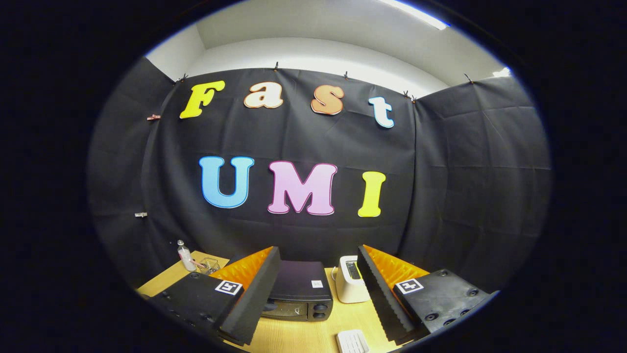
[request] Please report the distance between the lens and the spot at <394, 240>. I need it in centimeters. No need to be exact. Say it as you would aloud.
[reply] ninety-six centimetres
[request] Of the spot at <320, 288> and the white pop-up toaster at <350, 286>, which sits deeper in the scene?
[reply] the white pop-up toaster at <350, 286>
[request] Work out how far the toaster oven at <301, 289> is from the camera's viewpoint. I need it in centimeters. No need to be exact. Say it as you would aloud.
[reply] thirty-five centimetres
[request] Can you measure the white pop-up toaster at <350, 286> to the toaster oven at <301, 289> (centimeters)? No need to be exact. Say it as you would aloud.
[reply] eighteen centimetres
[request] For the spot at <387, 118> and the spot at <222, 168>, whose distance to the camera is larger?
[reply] the spot at <387, 118>
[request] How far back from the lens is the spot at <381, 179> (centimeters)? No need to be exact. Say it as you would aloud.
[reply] ninety-four centimetres
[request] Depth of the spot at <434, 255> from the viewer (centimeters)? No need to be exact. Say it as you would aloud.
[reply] seventy-three centimetres
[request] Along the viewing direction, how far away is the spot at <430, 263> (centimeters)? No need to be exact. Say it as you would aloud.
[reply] seventy-three centimetres
